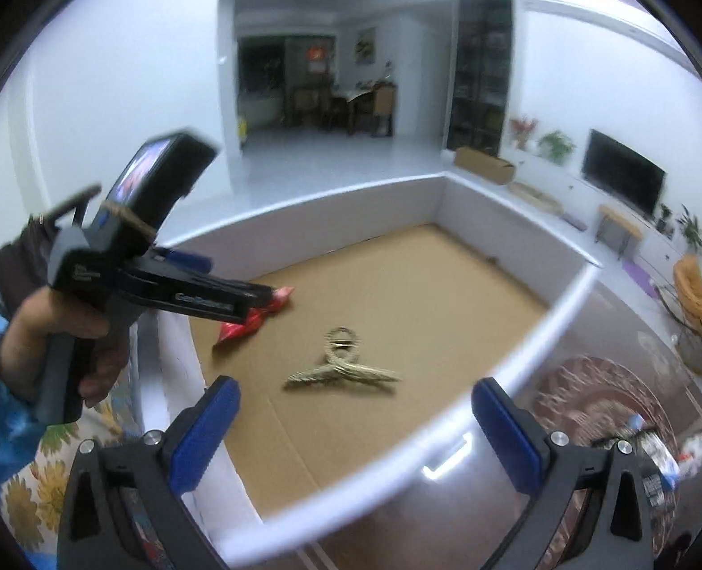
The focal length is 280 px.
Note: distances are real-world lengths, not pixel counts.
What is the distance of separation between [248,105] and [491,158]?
3.89m

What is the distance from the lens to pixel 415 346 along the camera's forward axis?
268 millimetres

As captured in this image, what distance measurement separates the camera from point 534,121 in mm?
2053

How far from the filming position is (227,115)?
8.255 ft

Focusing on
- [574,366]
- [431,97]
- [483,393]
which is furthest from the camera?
[431,97]

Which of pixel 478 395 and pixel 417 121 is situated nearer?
pixel 478 395

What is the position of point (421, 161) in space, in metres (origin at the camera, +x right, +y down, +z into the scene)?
(0.775, -1.375, 2.769)

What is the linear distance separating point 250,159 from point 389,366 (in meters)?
3.25

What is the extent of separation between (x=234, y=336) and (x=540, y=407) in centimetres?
33.6

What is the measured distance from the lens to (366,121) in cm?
365.9

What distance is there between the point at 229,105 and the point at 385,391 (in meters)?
3.43

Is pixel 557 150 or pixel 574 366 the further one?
pixel 557 150

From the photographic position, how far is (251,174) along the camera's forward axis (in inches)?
97.16

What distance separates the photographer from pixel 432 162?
9.090ft

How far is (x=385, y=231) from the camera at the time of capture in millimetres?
411

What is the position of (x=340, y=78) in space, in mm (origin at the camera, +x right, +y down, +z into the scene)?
(-195, -3633, 3817)

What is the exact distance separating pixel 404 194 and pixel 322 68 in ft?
16.06

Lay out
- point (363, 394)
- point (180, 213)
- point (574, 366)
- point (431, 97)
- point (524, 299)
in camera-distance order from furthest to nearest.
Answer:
point (431, 97), point (180, 213), point (524, 299), point (574, 366), point (363, 394)

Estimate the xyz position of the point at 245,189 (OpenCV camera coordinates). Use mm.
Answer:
(-910, -836, 2162)

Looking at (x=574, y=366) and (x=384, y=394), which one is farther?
(x=574, y=366)

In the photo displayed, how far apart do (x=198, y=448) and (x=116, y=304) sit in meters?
0.08

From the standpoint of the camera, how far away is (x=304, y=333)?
10.72 inches

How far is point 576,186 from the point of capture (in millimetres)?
1846
